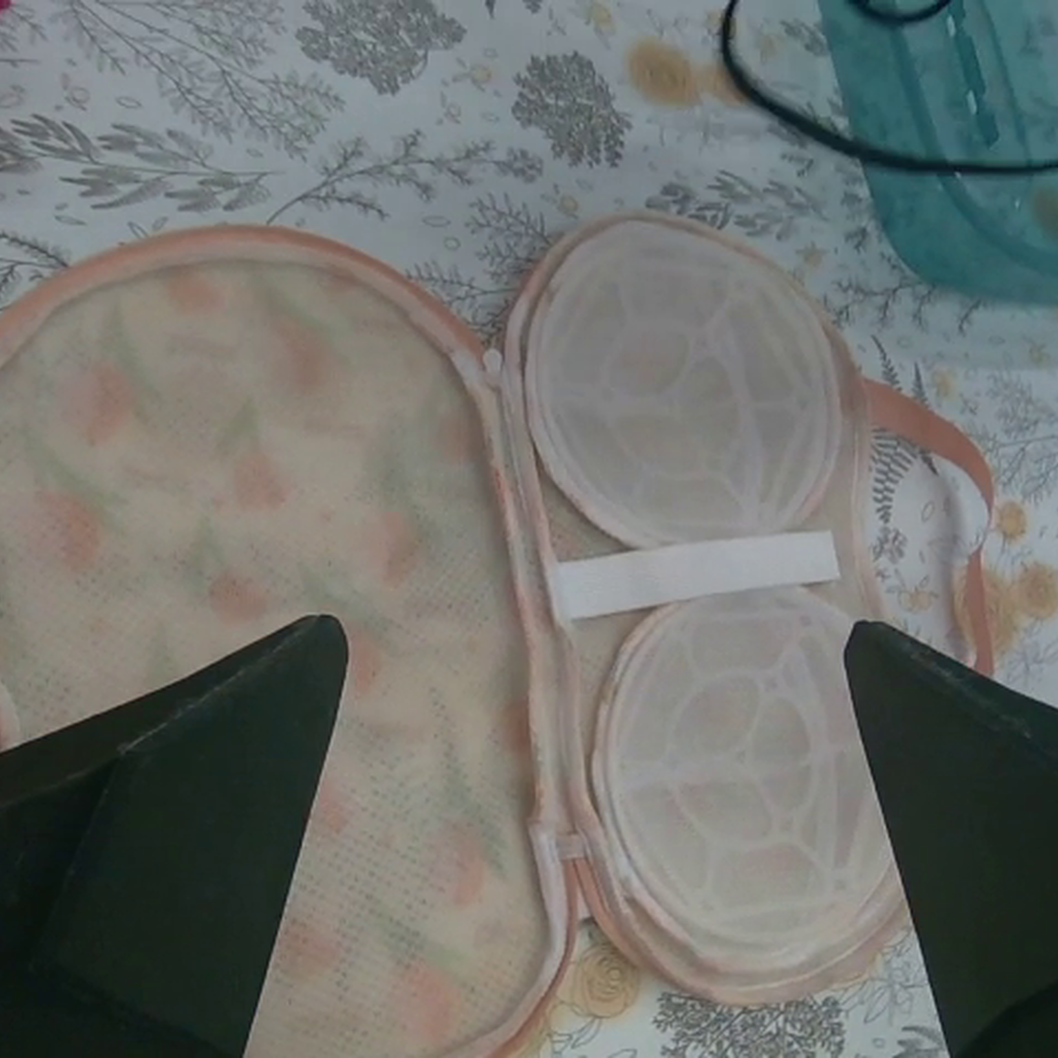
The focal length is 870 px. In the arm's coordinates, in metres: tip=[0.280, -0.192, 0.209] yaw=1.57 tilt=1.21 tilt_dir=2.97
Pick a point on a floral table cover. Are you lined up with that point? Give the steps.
Floral table cover: at (435, 133)
Going straight down, the gripper lands at: (393, 725)
Offset right in the picture ≈ -0.003 m
Offset up in the picture ≈ 0.253 m
Picture right, in the arm's axes = (cos(yaw), sin(yaw)) = (cos(1.57), sin(1.57)) = (0.001, 1.000)
Picture up, in the arm's axes = (-sin(yaw), cos(yaw)) = (-1.000, 0.001)
Move = offset right · picture right + offset up · picture up = -0.003 · (0.001, 1.000) + 0.253 · (-1.000, 0.001) = (-0.253, -0.003) m
Goal = tip + move = (0.280, -0.192) + (-0.253, -0.003) = (0.027, -0.195) m
Length of the move = √((-0.253)² + (-0.003)²) = 0.253 m
Lined up (within 0.02 m)? 0.253 ≥ 0.02, so no
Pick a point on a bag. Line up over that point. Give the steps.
Bag: at (583, 534)
Going straight down, the gripper lands at: (393, 725)
Offset right in the picture ≈ 0.066 m
Offset up in the picture ≈ 0.076 m
Picture right, in the arm's axes = (cos(yaw), sin(yaw)) = (cos(1.57), sin(1.57)) = (0.001, 1.000)
Picture up, in the arm's axes = (-sin(yaw), cos(yaw)) = (-1.000, 0.001)
Move = offset right · picture right + offset up · picture up = 0.066 · (0.001, 1.000) + 0.076 · (-1.000, 0.001) = (-0.076, 0.066) m
Goal = tip + move = (0.280, -0.192) + (-0.076, 0.066) = (0.204, -0.126) m
Length of the move = √((-0.076)² + 0.066²) = 0.101 m
Lined up before the move (within 0.02 m)? 0.101 ≥ 0.02, so no
